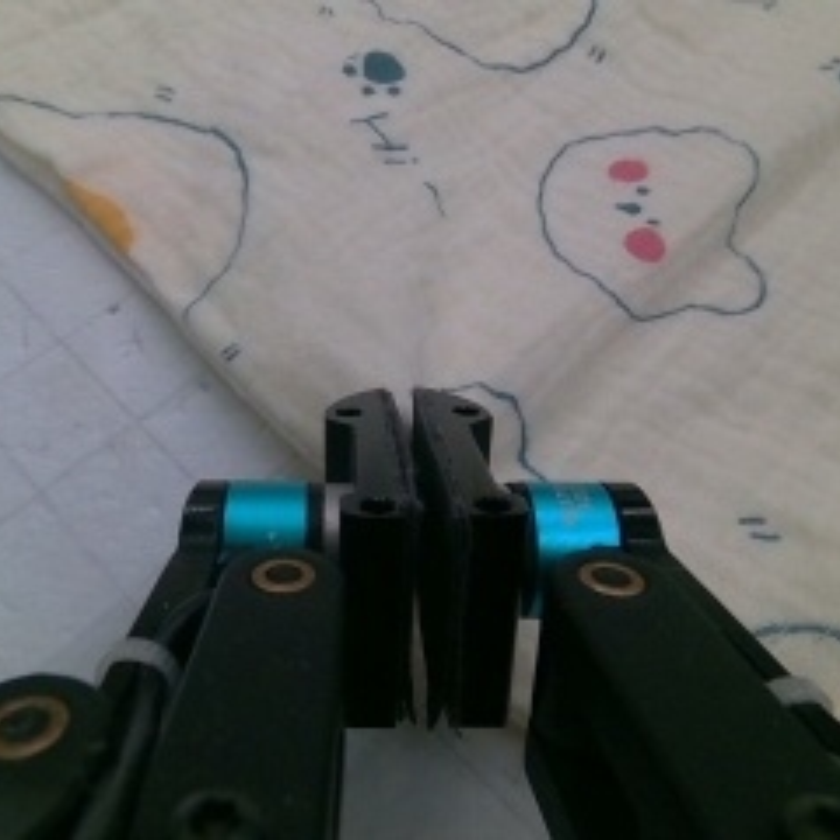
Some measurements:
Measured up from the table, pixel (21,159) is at 0.0cm.
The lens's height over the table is 11.0cm.
